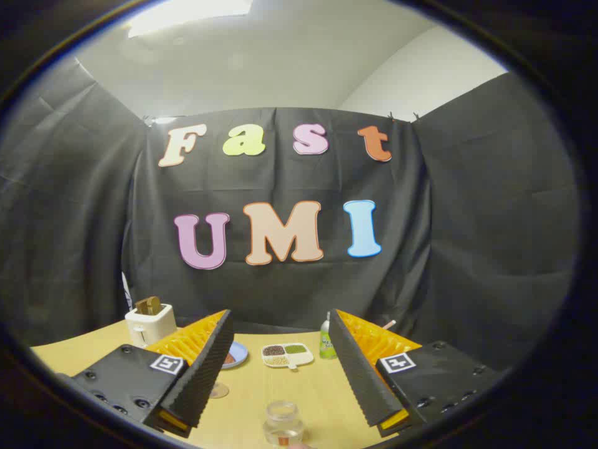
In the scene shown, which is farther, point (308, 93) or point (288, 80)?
point (308, 93)

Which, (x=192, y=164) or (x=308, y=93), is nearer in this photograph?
(x=192, y=164)

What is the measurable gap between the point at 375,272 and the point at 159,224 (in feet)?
3.664

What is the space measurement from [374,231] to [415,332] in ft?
2.171

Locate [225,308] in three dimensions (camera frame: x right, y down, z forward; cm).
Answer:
(-35.2, 46.5, 85.7)

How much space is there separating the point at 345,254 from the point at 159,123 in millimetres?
1551

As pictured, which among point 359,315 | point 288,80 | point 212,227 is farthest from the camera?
point 288,80

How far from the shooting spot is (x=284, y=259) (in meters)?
0.896

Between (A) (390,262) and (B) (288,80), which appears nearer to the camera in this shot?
(A) (390,262)

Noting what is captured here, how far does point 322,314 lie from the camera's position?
85.0cm

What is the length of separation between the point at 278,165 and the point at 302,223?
350mm

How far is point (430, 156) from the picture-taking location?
0.885m

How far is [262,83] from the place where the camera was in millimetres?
1645

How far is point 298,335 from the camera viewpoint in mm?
703

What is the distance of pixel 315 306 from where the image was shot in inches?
34.03

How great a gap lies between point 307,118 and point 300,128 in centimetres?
10.3

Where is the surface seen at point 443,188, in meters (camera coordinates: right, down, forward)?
(0.717, -0.213, 0.806)

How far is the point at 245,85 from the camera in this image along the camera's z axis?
1.611 meters

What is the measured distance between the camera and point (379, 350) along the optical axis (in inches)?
3.15

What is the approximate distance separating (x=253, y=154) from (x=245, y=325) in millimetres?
982

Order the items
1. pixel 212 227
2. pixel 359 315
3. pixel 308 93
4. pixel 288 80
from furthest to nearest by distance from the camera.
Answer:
pixel 308 93, pixel 288 80, pixel 212 227, pixel 359 315

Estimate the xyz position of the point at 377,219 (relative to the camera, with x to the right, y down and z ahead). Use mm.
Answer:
(367, -28, 908)

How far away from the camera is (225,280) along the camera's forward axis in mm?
877
